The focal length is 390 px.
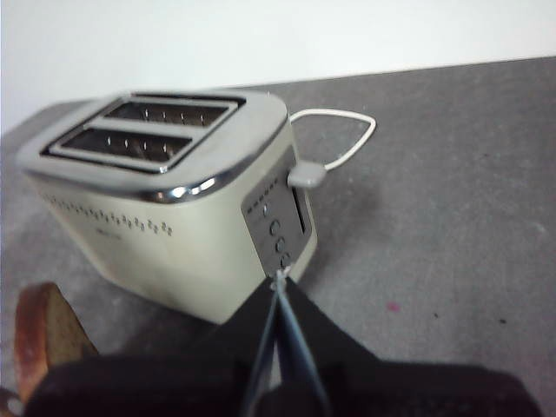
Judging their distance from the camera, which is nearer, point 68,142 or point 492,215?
point 68,142

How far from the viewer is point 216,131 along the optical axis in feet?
1.001

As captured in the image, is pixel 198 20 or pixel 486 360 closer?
pixel 486 360

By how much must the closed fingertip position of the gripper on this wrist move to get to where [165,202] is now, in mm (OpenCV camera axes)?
(-80, -29, 128)

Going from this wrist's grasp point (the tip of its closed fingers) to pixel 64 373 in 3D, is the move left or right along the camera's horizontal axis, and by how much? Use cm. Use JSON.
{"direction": "left", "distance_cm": 3.0}

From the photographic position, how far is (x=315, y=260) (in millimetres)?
423

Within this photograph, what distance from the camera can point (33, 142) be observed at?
0.365m

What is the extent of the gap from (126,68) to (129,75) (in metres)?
0.017

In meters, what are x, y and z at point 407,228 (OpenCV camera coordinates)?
(0.134, 0.024, 0.429)

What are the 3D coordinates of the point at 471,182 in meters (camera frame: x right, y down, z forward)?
(0.218, -0.028, 0.460)

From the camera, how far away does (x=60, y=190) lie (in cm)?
32.2

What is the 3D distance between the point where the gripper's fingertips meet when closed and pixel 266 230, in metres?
0.181

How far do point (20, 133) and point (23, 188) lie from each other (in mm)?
280

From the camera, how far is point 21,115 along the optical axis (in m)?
0.964

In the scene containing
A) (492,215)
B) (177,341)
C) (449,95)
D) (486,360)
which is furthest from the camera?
(449,95)

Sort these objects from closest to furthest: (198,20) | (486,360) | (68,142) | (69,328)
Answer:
(69,328) → (486,360) → (68,142) → (198,20)

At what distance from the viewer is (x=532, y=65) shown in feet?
2.066

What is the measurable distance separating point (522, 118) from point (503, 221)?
0.207 m

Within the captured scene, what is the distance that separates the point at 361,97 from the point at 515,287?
423 mm

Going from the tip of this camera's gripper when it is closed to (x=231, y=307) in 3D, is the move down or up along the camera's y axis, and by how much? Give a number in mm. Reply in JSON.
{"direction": "down", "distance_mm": 60}

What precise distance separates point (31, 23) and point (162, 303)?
0.806m

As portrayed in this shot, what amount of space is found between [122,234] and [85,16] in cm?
70.3

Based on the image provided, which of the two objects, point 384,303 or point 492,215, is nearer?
point 384,303

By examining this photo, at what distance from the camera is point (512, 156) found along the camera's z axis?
0.478 metres

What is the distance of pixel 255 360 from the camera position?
8.2cm

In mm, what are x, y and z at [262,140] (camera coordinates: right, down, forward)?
(-16, -50, 291)

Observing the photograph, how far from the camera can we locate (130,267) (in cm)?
36.4
